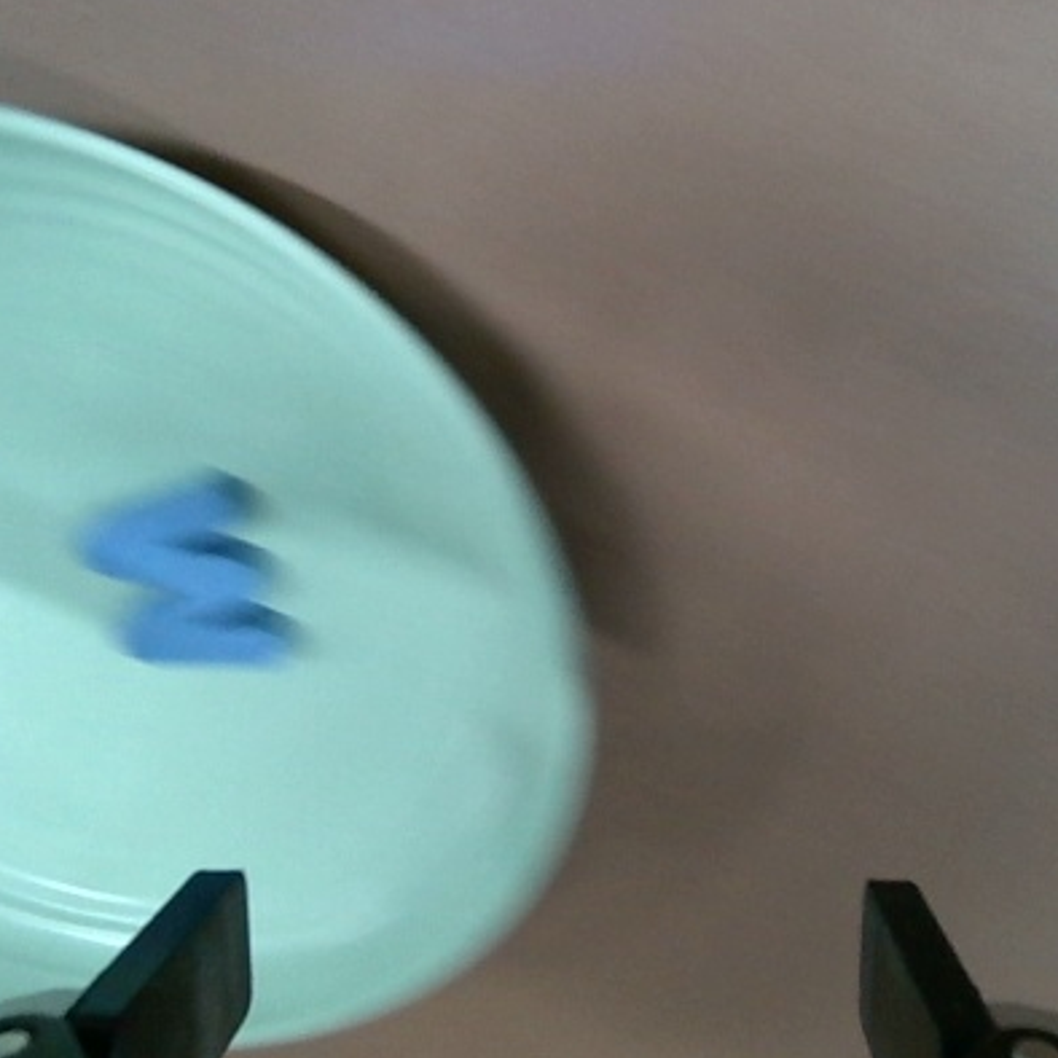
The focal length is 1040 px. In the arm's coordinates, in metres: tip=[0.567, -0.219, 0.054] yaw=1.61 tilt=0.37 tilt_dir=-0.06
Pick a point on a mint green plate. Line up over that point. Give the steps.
Mint green plate: at (28, 326)
Spot straight below the gripper: (575, 785)
Gap right in the image ~ -0.094 m
Gap up in the image ~ 0.083 m
Image right, in the arm's axes = (cos(yaw), sin(yaw)) = (cos(1.61), sin(1.61)) = (-0.039, 0.999)
Image up, in the arm's axes = (-sin(yaw), cos(yaw)) = (-0.999, -0.039)
Move = gap right * image right + gap up * image up = -0.094 * (-0.039, 0.999) + 0.083 * (-0.999, -0.039) = (-0.079, -0.097) m
Goal = tip + move = (0.567, -0.219) + (-0.079, -0.097) = (0.488, -0.316) m
Distance to move = sqrt((-0.079)**2 + (-0.097)**2) = 0.125 m
Lined up already (within 0.02 m)? 0.125 >= 0.02, so no
